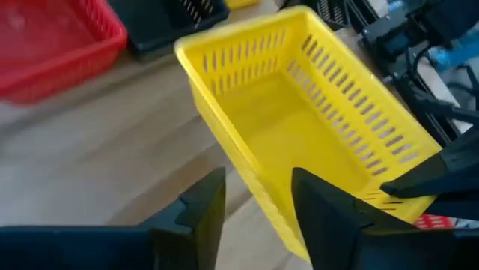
What distance along the pointing axis separates the jaws from the yellow basket at x=298, y=109? Around 0.163 metres
Test item: indicate whether the yellow basket at x=298, y=109 is located left or right of the gripper. Right
